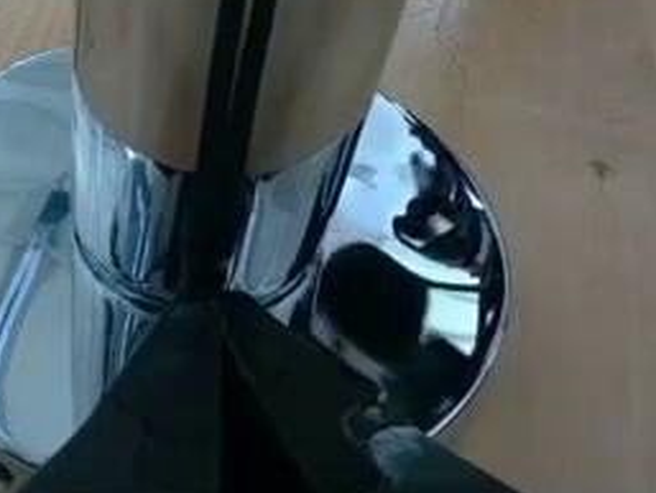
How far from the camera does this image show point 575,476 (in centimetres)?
12.9

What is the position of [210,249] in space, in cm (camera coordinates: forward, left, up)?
(10.3, 1.5, 0.0)

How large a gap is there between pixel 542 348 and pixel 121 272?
0.070 meters

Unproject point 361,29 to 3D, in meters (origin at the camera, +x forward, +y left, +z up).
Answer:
(0.091, -0.003, 0.024)

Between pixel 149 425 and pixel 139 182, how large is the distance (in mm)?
38

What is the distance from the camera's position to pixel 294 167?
0.100 m

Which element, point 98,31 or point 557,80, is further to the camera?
point 557,80

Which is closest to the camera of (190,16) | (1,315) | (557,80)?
(190,16)

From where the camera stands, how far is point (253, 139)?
9.4cm

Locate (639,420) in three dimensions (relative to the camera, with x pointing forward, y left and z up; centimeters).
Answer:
(13.8, -4.5, -2.5)

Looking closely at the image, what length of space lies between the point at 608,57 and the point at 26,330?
145mm

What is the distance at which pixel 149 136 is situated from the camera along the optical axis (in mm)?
94

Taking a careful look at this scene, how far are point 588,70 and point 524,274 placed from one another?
0.065 metres

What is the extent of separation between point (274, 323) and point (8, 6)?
118 mm

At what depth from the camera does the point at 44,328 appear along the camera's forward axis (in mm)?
114

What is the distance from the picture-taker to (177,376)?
0.079 m

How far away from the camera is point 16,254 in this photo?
12.1 centimetres

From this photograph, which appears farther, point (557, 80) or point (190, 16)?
point (557, 80)

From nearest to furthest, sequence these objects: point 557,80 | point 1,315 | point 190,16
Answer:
point 190,16, point 1,315, point 557,80

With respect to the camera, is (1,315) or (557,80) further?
(557,80)

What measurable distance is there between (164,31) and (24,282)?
0.052 m

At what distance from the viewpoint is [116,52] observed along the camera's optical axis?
8.8 centimetres

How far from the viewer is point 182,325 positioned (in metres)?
0.093
